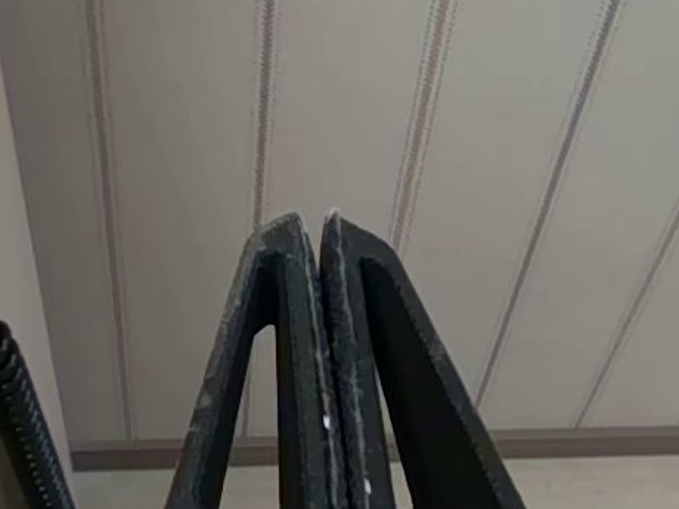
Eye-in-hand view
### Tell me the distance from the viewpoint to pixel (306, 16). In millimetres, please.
744 mm

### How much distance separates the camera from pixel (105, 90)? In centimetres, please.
76.7 cm

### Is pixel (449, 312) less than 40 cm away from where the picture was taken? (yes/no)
no

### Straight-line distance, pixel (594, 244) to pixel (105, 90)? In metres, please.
0.514 m

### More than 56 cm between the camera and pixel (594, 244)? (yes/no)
yes

